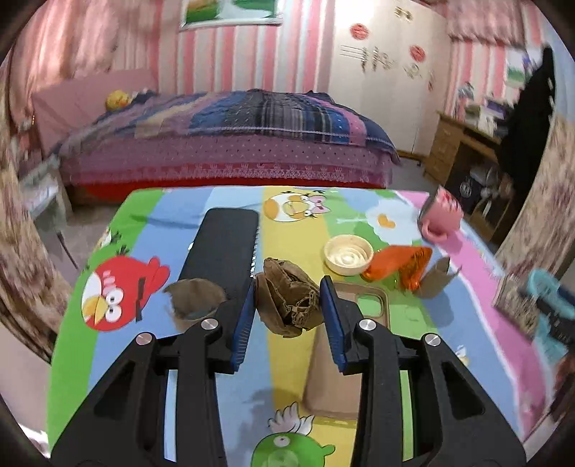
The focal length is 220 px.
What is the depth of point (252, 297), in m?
0.105
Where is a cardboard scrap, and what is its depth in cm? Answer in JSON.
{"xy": [436, 280], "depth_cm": 21.0}
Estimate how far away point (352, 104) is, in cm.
205.3
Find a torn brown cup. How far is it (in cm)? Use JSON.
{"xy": [194, 298], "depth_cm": 17.2}
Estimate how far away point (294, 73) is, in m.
2.301
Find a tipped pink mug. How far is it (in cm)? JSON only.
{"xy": [440, 215], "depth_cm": 31.0}
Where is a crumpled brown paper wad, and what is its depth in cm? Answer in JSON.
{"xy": [289, 300], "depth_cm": 11.2}
